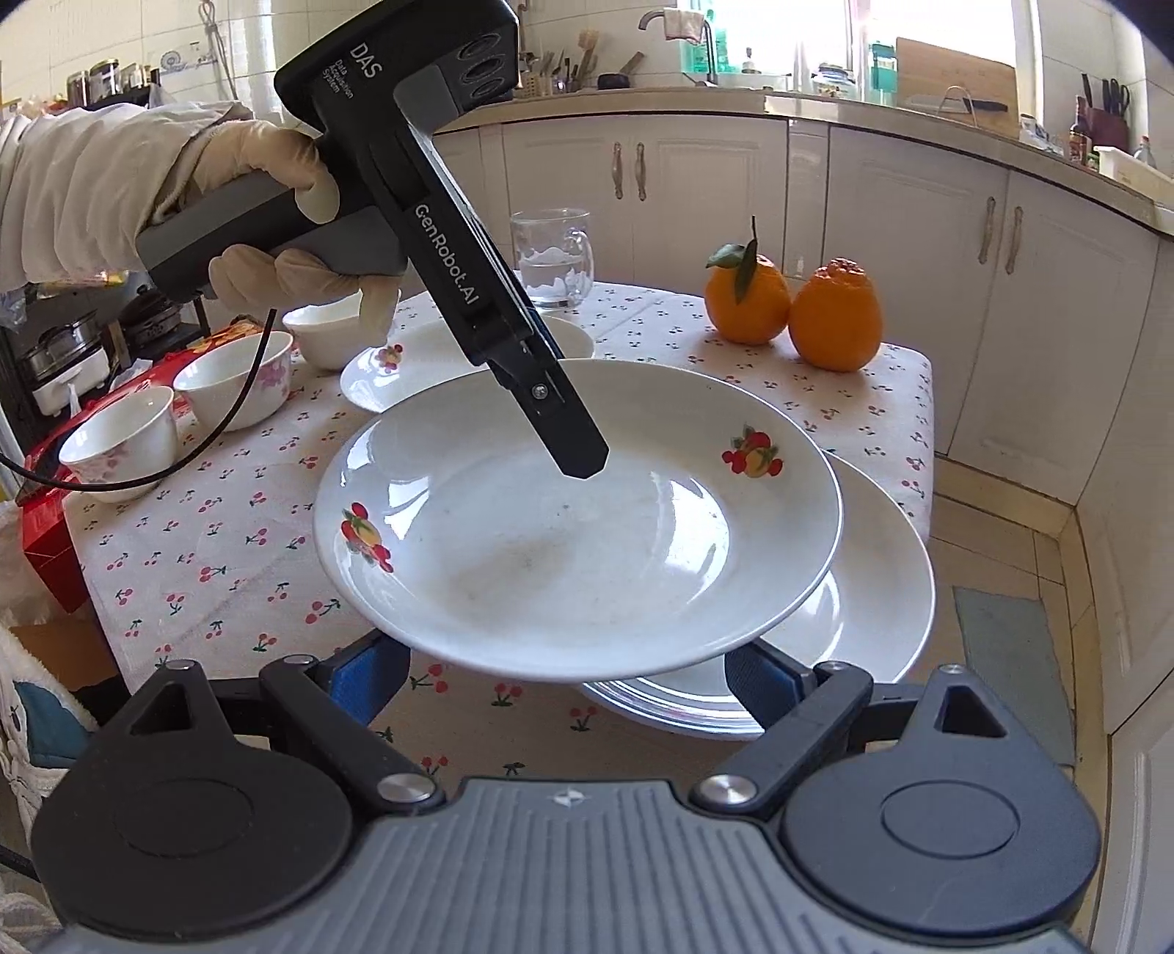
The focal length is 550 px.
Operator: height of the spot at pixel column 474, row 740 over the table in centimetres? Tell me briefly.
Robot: It's 0.0 cm up.
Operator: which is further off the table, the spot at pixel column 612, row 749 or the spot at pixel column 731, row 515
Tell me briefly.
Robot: It's the spot at pixel column 731, row 515.
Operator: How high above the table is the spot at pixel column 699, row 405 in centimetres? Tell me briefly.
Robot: It's 8.1 cm up.
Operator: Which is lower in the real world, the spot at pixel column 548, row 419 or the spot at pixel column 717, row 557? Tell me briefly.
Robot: The spot at pixel column 717, row 557 is lower.
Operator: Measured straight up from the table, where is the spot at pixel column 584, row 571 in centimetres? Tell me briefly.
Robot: Its height is 5.9 cm.
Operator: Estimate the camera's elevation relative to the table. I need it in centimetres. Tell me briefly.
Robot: It's 18.3 cm up.
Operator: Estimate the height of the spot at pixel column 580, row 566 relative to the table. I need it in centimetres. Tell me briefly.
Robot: Its height is 5.9 cm.
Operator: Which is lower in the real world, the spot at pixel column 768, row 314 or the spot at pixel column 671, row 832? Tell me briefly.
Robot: The spot at pixel column 768, row 314 is lower.
